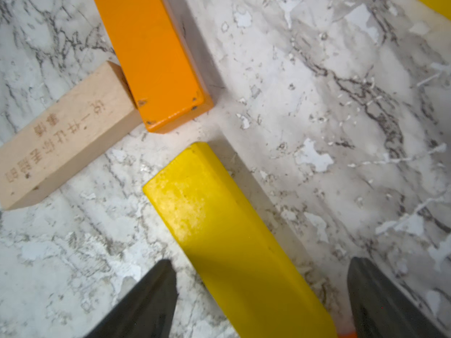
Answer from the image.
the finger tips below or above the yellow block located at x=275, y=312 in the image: Above
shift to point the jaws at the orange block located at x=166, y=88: Left: 3.8cm; up: 6.0cm
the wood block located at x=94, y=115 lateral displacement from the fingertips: Left: 7.1cm
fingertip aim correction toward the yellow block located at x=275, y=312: Right: 0.7cm; down: 1.0cm
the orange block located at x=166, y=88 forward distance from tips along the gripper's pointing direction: 3.6cm
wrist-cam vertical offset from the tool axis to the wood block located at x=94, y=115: Up: 4.9cm
